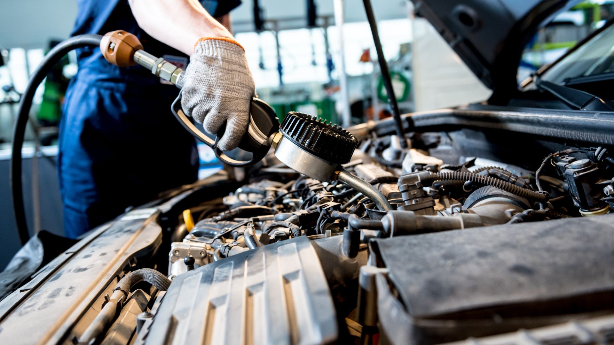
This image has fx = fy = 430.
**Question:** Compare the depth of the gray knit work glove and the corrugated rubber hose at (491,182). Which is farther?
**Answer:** the gray knit work glove

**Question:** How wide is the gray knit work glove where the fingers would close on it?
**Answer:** 9.8 centimetres

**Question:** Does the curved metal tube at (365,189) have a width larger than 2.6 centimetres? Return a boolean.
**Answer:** false

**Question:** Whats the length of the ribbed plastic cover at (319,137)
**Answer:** 9.4 centimetres

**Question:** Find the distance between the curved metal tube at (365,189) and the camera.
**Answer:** 53.5 centimetres

